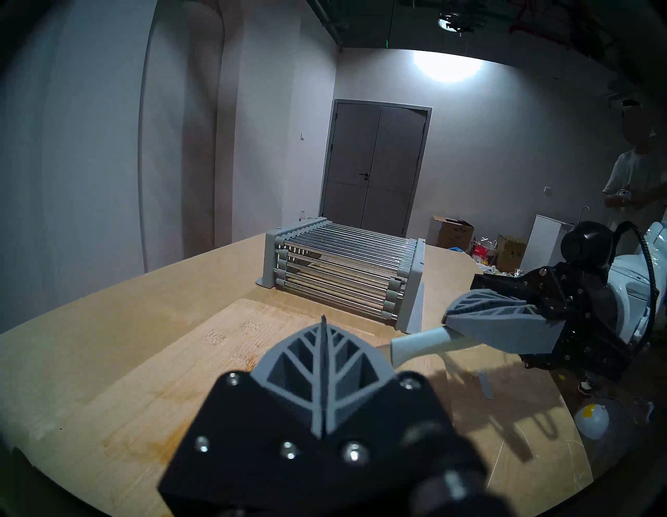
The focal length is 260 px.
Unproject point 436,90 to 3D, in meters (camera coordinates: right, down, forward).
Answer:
(1.681, -2.588, 3.597)

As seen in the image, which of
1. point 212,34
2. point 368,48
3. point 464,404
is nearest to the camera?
point 464,404

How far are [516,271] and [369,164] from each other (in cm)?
271.4

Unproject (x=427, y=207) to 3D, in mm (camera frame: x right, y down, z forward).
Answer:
(1635, -803, 4052)

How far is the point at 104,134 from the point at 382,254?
1.353 meters

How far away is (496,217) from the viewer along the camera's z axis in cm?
373.4

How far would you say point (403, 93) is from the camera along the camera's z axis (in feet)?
12.351

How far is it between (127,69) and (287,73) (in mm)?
1717

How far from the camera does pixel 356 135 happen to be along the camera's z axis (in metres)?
4.129

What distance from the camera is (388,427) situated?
55 millimetres

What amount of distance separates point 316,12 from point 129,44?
10.197ft

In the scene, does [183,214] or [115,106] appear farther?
[183,214]

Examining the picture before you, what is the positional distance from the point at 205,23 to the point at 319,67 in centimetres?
237.1

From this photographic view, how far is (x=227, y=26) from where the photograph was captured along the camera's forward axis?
62.80 inches

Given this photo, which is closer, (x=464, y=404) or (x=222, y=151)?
(x=464, y=404)

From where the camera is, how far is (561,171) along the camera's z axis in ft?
10.640

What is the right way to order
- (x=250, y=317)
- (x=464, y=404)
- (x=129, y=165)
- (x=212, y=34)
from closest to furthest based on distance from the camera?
(x=464, y=404)
(x=250, y=317)
(x=129, y=165)
(x=212, y=34)

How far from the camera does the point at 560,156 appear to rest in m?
3.201

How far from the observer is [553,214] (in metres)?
3.431

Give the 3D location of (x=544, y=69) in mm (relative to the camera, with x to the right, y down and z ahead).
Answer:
(3398, -2933, 2982)

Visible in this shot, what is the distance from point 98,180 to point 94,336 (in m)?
1.187

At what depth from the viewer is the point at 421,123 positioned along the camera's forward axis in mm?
3772
